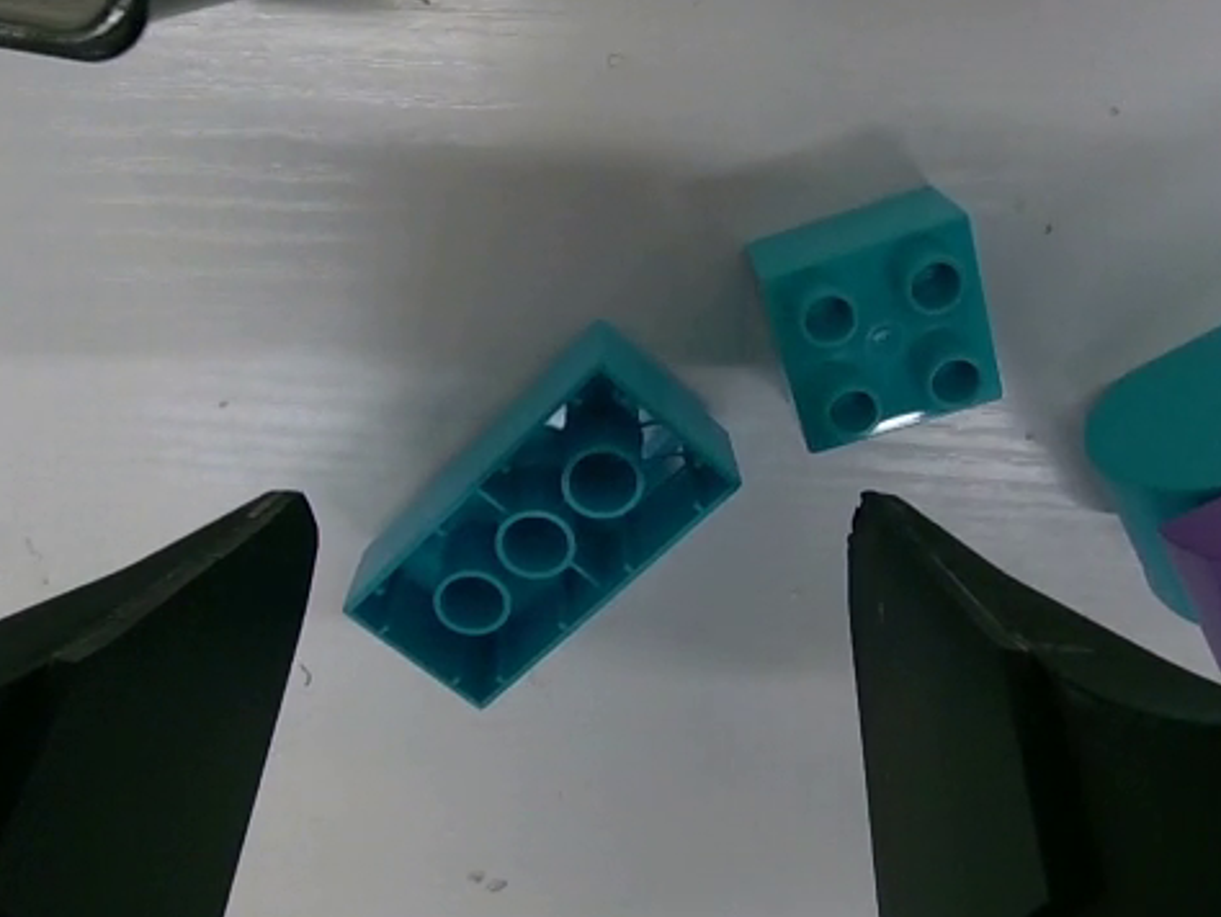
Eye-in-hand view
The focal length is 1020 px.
### A point further along the ray from the square teal brick seen at (874, 318) past the oblong teal brick seen at (534, 555) lies on which side of the oblong teal brick seen at (534, 555), left or right?
left

### Would pushing the square teal brick seen at (874, 318) toward the oblong teal brick seen at (534, 555) send it rightward in this image?
no

